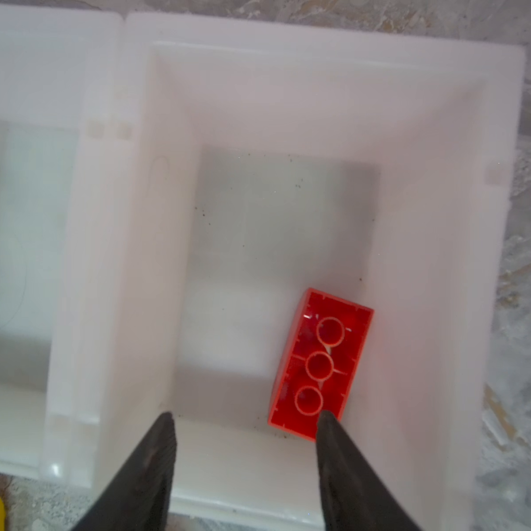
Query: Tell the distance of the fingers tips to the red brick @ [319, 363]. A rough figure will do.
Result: 6 centimeters
